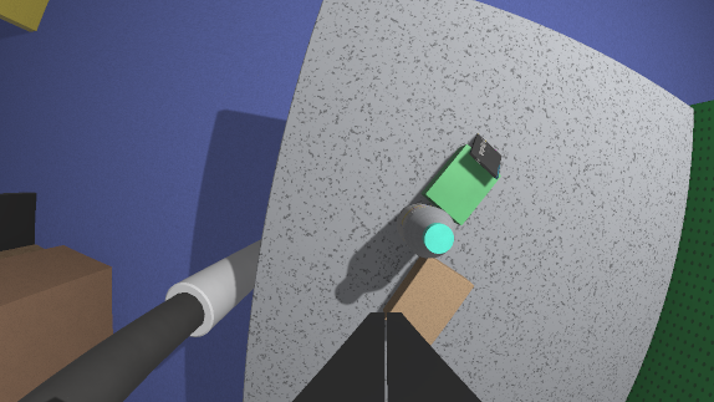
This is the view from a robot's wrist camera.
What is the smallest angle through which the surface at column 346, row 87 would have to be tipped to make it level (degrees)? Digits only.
0
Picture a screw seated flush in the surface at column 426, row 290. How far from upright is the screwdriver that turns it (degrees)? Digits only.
0
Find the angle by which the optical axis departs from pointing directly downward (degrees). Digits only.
2
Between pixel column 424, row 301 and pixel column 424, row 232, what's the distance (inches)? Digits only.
5.7
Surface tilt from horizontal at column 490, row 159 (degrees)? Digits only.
51
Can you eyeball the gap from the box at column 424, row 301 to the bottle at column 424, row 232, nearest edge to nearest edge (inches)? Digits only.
0.4
